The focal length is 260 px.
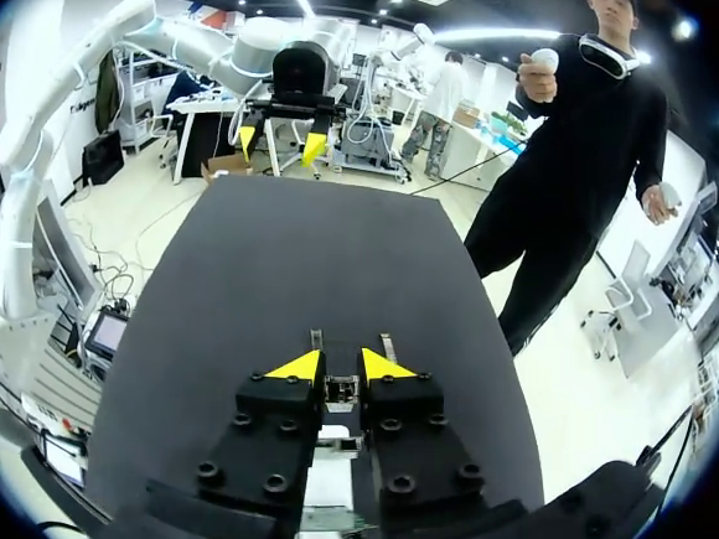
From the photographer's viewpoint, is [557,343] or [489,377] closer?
[489,377]

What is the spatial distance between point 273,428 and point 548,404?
177.1cm

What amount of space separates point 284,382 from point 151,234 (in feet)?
6.412

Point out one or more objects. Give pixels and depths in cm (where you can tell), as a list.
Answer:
- held module (341, 392)
- back module (388, 345): 38.9 cm
- stand (325, 482): 23.3 cm
- table (279, 254): 48.4 cm

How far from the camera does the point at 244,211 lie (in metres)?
0.555

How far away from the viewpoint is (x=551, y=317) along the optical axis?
1.634 meters

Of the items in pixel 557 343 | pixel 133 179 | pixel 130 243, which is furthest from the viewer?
pixel 133 179

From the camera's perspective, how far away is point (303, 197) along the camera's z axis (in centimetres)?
63.2

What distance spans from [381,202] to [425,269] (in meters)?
0.247

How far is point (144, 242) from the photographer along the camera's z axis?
52.77 inches

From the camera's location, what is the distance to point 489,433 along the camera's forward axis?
30.5 centimetres

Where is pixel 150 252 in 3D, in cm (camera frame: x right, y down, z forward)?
(-135.1, -9.7, 130.1)

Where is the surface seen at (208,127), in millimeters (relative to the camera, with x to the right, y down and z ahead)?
(-1256, -1188, 1690)

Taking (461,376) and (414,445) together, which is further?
(461,376)

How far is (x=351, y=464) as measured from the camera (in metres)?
0.258

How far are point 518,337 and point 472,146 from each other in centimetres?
266.0

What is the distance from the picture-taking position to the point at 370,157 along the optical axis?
245.9 centimetres

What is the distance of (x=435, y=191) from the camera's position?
269.2 cm
